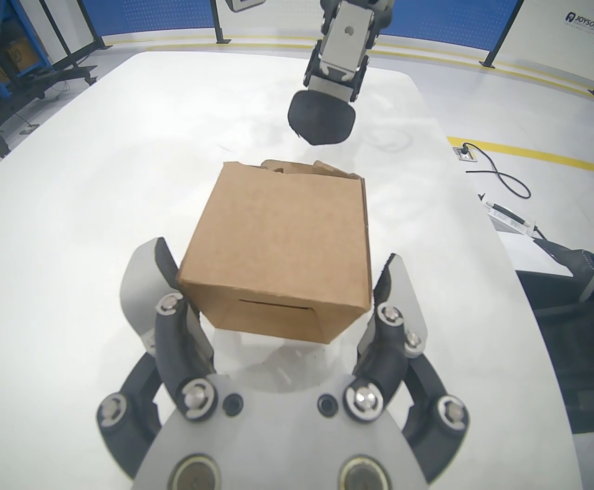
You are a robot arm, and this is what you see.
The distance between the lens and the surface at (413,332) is 83 millimetres.
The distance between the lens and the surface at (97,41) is 2354 millimetres.
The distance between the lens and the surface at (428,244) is 205 millimetres.
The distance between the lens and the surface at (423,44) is 2173 millimetres.
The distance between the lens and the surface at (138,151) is 262 millimetres.
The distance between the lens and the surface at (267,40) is 2270 millimetres.
